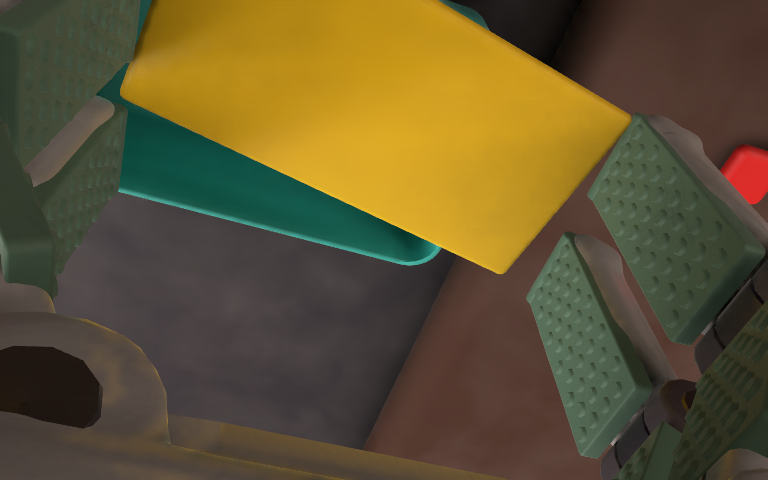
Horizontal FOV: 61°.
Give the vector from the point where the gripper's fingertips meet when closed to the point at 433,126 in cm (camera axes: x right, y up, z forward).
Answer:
(1.3, 0.9, 0.1)

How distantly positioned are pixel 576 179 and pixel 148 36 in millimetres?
87

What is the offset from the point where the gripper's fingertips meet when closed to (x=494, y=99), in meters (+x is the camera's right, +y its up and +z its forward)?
(0.024, 0.013, -0.003)

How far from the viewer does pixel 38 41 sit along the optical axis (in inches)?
3.08

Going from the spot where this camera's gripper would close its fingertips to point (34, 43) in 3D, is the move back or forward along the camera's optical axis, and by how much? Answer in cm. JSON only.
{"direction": "back", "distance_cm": 5.1}

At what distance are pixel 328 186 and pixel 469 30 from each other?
0.042 m

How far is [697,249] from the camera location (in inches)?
4.02

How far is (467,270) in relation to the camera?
0.798ft

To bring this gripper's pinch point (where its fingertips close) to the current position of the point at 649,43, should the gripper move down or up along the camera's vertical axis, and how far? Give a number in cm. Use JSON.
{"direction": "up", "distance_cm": 4.3}

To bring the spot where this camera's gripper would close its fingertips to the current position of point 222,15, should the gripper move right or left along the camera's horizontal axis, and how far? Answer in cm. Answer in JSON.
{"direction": "left", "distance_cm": 2.5}

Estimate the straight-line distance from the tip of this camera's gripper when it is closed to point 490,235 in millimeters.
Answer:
33

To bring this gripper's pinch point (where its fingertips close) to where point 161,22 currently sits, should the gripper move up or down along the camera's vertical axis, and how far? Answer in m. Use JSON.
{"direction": "up", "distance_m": 0.025}

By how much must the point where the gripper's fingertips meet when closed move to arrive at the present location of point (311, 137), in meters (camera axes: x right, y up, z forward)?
(-0.011, 0.007, 0.002)

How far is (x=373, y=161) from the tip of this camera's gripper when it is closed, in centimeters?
0.5

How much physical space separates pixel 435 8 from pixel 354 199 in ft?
0.138

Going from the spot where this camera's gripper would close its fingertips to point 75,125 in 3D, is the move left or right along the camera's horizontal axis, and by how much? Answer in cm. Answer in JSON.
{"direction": "left", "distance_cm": 5.1}

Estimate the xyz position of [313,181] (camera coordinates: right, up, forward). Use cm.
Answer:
(-1.5, 1.2, 13.6)

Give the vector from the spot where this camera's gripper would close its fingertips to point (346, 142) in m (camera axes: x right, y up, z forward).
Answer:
(-0.004, 0.006, 0.002)

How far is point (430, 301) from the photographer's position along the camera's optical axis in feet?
0.917

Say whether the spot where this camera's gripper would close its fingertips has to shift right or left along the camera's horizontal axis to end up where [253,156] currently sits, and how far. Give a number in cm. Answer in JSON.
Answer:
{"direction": "left", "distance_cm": 2.3}
